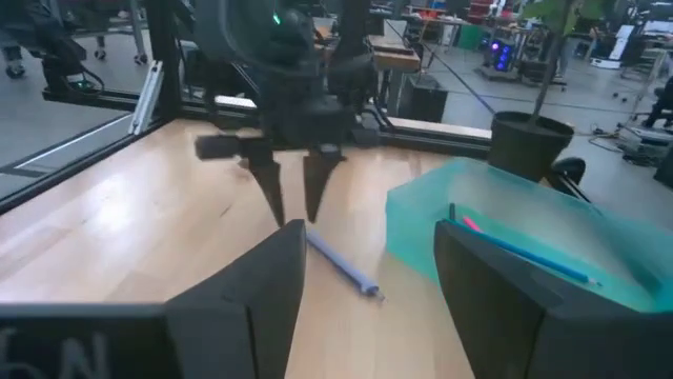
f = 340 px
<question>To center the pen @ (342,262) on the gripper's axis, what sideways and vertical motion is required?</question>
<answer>left 0.5 cm and down 14.0 cm</answer>
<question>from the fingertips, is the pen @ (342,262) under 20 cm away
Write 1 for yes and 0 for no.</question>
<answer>0</answer>
